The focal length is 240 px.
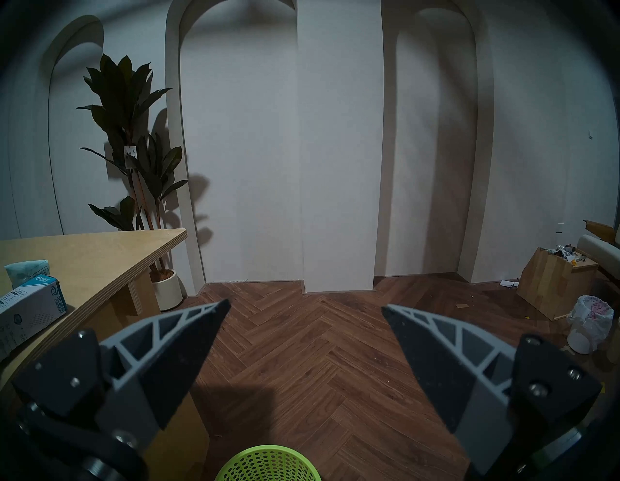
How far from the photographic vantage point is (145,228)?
1.40 meters

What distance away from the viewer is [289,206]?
167.6 centimetres

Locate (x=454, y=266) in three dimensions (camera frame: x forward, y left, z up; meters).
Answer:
(1.873, -1.235, -0.220)

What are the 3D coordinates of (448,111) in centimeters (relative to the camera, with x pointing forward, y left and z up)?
(150.5, -99.6, 90.6)

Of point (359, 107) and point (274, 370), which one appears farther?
point (359, 107)

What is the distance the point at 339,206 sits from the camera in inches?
59.10

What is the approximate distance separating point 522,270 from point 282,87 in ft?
7.56

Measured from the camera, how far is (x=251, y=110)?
1473mm

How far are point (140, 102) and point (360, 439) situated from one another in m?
2.00

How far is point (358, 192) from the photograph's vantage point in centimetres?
147.5

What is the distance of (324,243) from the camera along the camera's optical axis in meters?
1.58

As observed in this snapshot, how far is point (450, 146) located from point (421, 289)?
1.05 metres

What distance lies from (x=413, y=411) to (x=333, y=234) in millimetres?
1046

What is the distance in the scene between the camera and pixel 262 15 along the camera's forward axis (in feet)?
4.19

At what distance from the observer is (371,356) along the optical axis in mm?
1092

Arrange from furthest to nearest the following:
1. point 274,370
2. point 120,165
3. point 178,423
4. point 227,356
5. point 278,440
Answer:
point 120,165 → point 227,356 → point 274,370 → point 278,440 → point 178,423

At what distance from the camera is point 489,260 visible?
165.4 cm

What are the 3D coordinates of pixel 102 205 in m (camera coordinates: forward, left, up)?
(1.600, 1.568, 0.267)

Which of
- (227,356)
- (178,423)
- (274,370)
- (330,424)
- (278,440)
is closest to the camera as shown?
(178,423)

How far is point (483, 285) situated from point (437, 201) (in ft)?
2.42

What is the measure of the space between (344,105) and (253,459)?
1.61m

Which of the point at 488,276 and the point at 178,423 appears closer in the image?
the point at 178,423

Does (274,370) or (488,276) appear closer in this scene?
(274,370)
